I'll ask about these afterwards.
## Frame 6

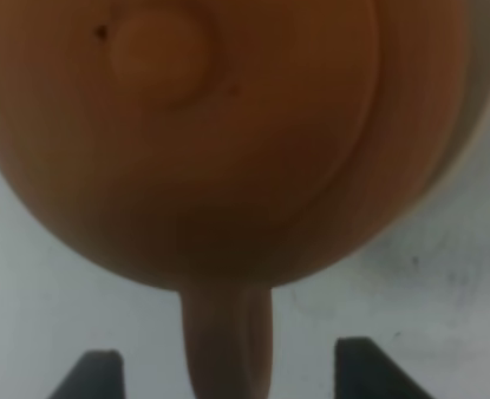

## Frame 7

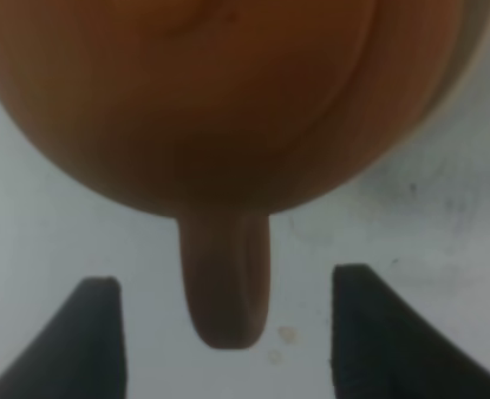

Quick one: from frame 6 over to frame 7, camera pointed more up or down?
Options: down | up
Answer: down
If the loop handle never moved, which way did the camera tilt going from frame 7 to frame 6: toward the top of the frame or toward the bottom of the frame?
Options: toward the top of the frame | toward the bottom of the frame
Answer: toward the top of the frame
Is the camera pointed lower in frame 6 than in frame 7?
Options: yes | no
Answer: no
